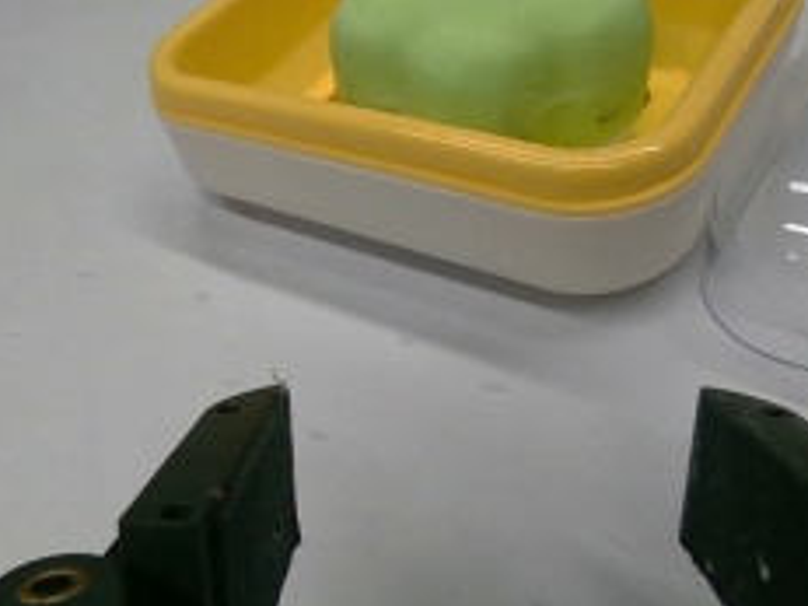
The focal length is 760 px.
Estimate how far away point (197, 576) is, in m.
0.069
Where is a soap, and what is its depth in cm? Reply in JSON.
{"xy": [522, 68], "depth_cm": 13.8}
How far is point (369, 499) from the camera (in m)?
0.136
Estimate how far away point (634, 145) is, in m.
0.125
